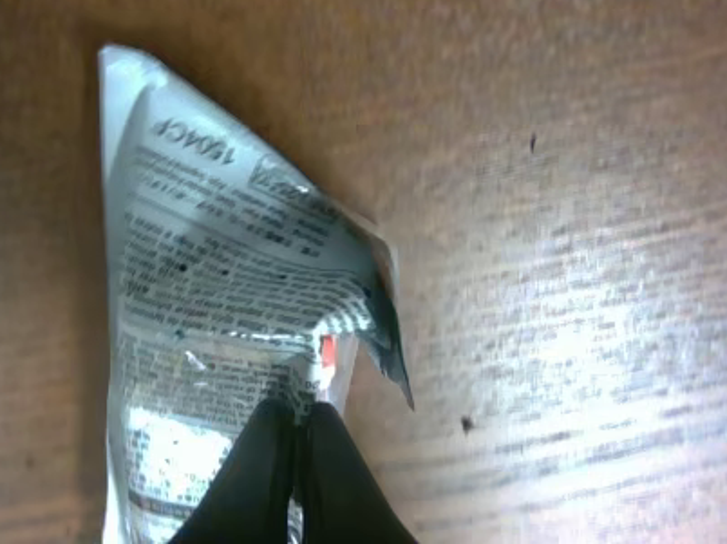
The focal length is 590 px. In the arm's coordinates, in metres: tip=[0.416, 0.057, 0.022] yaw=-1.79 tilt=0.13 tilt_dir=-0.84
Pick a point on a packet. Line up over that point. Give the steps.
Packet: at (252, 273)
Going straight down, the gripper lands at: (284, 363)
Gap right in the picture ≈ -0.006 m
Gap up in the picture ≈ 0.018 m
Picture right, in the arm's axes = (cos(yaw), sin(yaw)) = (cos(-1.79), sin(-1.79)) = (-0.217, -0.976)
Picture up, in the arm's axes = (-sin(yaw), cos(yaw)) = (0.976, -0.217)
Move = gap right * picture right + gap up * picture up = -0.006 * (-0.217, -0.976) + 0.018 * (0.976, -0.217) = (0.019, 0.002) m
Target = tip + move = (0.416, 0.057) + (0.019, 0.002) = (0.435, 0.059) m
Distance to move = sqrt(0.019^2 + 0.002^2) = 0.019 m
Lined up before the move (within 0.02 m)? 0.019 < 0.02, so yes
